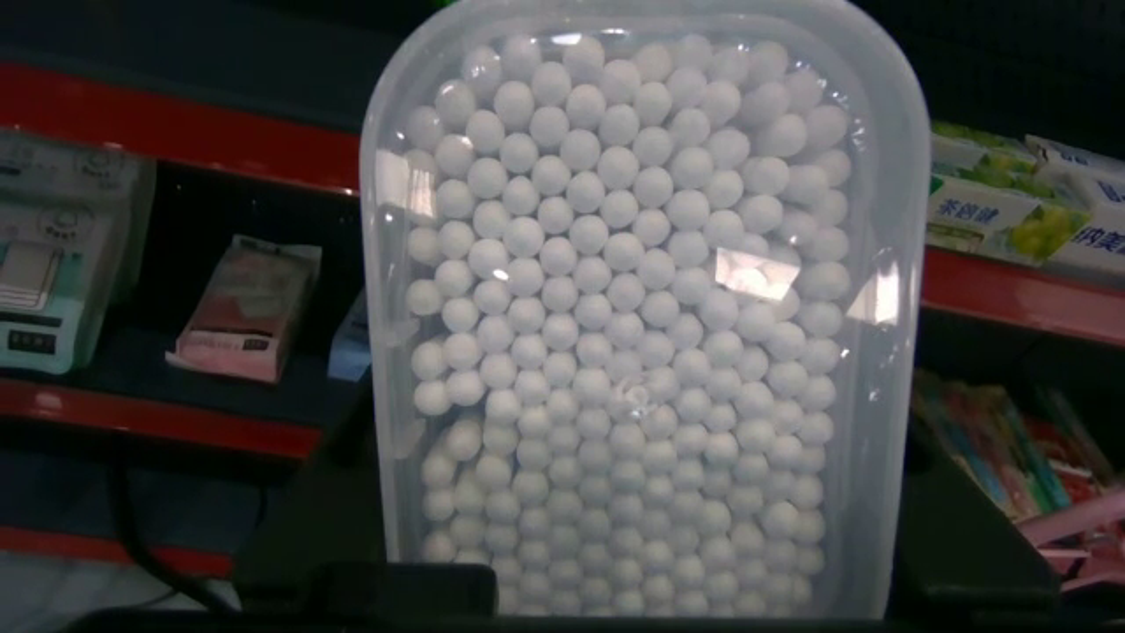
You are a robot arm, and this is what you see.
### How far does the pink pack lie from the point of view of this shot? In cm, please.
67.6 cm

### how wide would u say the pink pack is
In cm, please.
12.1 cm

